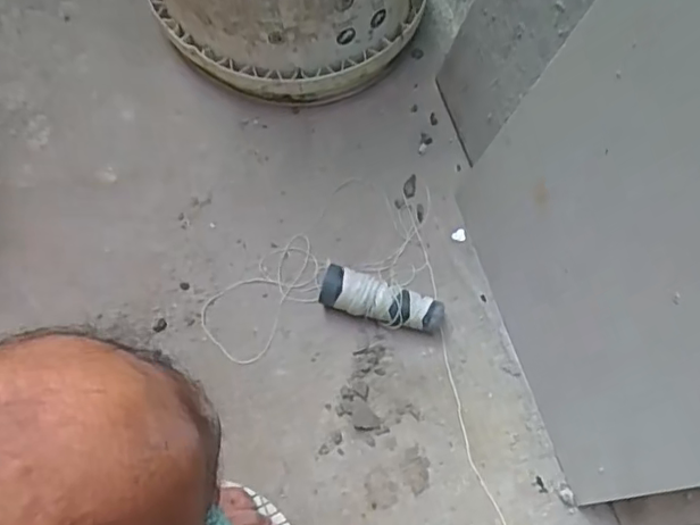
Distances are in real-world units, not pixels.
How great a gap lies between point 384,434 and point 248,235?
247 millimetres

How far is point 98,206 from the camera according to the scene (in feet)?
2.320

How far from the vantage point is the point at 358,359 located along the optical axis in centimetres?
63.2

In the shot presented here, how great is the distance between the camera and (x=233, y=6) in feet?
2.039

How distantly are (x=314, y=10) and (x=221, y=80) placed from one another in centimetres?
15.0

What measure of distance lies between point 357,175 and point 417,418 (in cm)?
26.2

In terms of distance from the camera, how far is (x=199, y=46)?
2.322 feet

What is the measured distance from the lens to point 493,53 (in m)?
0.617

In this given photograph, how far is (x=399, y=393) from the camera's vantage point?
2.042 feet

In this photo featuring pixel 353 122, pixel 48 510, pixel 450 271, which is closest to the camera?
pixel 48 510

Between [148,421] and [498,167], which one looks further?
[498,167]

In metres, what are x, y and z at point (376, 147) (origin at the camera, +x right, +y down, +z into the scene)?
(0.030, -0.127, 0.719)

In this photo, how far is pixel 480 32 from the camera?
625 mm

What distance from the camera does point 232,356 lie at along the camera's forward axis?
0.648 m

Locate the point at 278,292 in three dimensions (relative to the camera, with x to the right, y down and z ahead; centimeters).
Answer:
(-7.1, 3.0, 66.5)

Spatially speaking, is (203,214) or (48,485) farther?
(203,214)

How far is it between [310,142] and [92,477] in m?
0.592

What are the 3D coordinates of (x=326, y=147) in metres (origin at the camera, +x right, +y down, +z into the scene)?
(-0.025, -0.127, 0.723)

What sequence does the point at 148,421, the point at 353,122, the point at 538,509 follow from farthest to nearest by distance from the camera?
the point at 353,122
the point at 538,509
the point at 148,421

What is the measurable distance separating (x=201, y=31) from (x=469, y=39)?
0.277 m

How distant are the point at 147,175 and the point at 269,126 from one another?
14.2 cm

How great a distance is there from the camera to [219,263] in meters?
0.681

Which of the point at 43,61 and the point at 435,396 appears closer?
the point at 435,396
